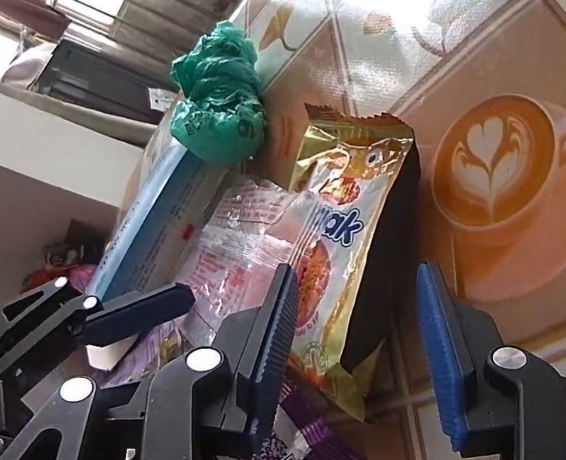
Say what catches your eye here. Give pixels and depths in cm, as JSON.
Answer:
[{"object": "yellow packet", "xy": [350, 230], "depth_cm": 13.8}]

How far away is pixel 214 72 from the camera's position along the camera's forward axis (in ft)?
0.832

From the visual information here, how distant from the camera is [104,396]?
3.07 inches

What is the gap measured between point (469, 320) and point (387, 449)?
0.223 ft

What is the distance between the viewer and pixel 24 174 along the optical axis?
1.230m

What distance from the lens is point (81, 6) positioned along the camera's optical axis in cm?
214.2

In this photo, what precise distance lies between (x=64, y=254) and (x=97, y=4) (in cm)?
158.3

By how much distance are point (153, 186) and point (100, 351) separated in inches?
4.64

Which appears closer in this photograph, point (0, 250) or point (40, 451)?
point (40, 451)

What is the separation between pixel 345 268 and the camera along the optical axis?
133mm

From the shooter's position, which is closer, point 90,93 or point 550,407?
point 550,407

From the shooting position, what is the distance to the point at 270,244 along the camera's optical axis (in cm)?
17.5

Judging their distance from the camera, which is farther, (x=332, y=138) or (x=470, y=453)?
(x=332, y=138)

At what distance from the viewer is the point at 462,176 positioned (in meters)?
0.130

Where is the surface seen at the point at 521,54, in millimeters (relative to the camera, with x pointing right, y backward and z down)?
(75, -116, -56)

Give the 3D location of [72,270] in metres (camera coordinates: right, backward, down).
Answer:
(-0.718, -1.356, 0.153)

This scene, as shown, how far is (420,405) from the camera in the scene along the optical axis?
0.125 metres

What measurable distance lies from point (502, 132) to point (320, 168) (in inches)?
2.79
